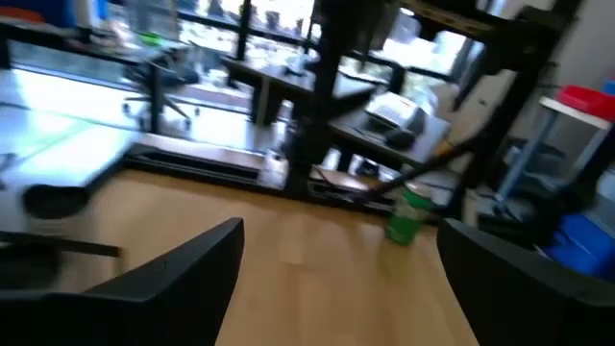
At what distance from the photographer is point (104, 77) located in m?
3.19

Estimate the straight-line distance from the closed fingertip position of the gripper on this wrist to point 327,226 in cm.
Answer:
52.9

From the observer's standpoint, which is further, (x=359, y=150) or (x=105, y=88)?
(x=105, y=88)

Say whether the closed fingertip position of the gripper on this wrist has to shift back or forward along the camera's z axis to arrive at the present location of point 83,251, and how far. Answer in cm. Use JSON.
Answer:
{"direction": "forward", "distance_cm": 12.8}

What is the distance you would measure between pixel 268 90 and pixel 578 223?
2.29 metres

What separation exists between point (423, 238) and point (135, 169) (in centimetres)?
62.8

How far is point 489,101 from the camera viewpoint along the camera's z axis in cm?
272.4

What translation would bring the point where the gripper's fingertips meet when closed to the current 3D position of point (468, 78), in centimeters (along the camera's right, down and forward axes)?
(12.1, -10.0, 14.6)

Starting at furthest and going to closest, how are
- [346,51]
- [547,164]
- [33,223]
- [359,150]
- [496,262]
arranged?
[547,164] → [359,150] → [346,51] → [33,223] → [496,262]

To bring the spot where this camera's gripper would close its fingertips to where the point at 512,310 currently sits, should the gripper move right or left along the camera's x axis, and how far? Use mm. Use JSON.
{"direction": "right", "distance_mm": 37}

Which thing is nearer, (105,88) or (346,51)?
(346,51)

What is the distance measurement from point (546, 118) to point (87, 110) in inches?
150.01

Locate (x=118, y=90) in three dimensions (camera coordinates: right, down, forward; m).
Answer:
(-1.976, -0.882, 3.181)

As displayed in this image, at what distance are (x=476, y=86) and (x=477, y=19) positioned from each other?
2.48 inches

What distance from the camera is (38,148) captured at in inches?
80.93

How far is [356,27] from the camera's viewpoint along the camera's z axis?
1.697 ft

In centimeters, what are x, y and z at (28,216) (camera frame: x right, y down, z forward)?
(-26.5, 3.8, 28.9)

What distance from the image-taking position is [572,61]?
9.579ft

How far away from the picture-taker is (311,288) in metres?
0.48

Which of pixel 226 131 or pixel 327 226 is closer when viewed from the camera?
pixel 327 226

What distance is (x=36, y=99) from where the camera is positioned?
2.64 m

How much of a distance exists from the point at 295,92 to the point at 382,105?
14.42 inches

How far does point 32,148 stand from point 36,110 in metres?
0.69

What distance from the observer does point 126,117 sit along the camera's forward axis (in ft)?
8.91

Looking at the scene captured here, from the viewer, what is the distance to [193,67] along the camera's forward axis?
3.06 metres

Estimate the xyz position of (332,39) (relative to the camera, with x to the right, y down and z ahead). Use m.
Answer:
(0.038, -0.235, 0.534)

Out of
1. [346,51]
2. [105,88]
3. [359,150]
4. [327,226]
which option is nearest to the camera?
[346,51]
